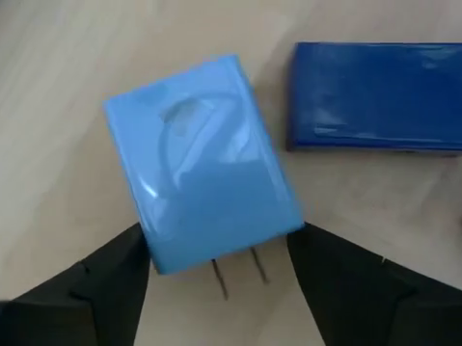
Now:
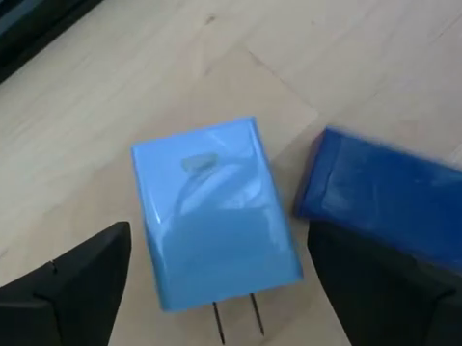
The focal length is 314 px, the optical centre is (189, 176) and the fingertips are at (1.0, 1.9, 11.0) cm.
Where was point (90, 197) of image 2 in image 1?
[77, 179]
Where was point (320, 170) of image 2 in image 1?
[303, 90]
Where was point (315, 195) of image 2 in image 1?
[305, 120]
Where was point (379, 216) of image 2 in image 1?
[376, 122]
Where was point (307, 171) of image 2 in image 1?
[290, 96]
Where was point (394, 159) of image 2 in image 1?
[376, 54]
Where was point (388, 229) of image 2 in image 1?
[388, 132]
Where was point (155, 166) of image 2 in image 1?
[131, 124]
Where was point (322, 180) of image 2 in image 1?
[308, 102]
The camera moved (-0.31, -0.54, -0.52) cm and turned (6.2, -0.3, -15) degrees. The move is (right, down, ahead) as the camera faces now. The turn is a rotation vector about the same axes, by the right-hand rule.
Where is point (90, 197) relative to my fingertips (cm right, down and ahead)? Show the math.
In image 1: (77, 179)
Lens distortion: small
With the camera's turn undone = (77, 179) rotated by (-6.2, 0.3, 15) degrees = (77, 184)
Disparity in x = 77 - 90 = -13 px
Pixels from centre = 77 - 189 = -112 px
Depth = (focal length × move right - pixels from centre × move ahead) / disparity = (314 × (-0.31) - (-112) × (-0.52)) / (-13) = (-97.34 - 58.24) / (-13) = -155.58 / (-13) = 12.0 cm
Right of the camera = (x - centre x) × depth / focal length = (90 - 189) × 12.0 / 314 = -3.8 cm
Down from the camera = (y - centre y) × depth / focal length = (197 - 176) × 12.0 / 314 = 0.8 cm
Offset = (right, down, depth) - fingertips = (-3.8, 0.8, 12.0) - (1.0, 1.9, 11.0) = (-4.8, -1.1, 1.0) cm
Between the fingers? maybe
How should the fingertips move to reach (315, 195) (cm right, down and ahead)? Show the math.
In image 1: (305, 120)
Lens distortion: small
With the camera's turn undone = (305, 120) rotated by (-6.2, 0.3, 15) degrees = (312, 186)
Disparity in y = 186 - 195 = -9 px, too small to triangulate
Depth ≈ 10.6 cm
Right of the camera = (x - centre x) × depth / focal length = (315 - 189) × 10.6 / 314 = 4.3 cm
Down from the camera = (y - centre y) × depth / focal length = (195 - 176) × 10.6 / 314 = 0.6 cm
Offset = (right, down, depth) - fingertips = (4.3, 0.6, 10.6) - (1.0, 1.9, 11.0) = (3.3, -1.3, -0.4) cm
Between the fingers? maybe
